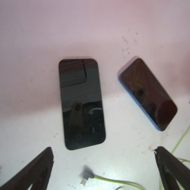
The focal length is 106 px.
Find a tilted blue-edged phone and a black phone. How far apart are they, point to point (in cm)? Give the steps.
Tilted blue-edged phone: pixel (148, 93), depth ≈ 23.1 cm
Black phone: pixel (82, 104), depth ≈ 19.2 cm
Offset in the image plane ≈ 13.6 cm
Depth offset = 23.1 - 19.2 = 3.9 cm
Distance = sqrt(offset in the image plane^2 + depth offset^2) = sqrt(13.6^2 + 3.9^2) = 14.1 cm
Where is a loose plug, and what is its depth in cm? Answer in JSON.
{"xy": [88, 174], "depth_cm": 18.1}
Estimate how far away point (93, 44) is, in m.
0.221
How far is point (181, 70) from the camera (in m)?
0.273
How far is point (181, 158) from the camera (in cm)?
23.6
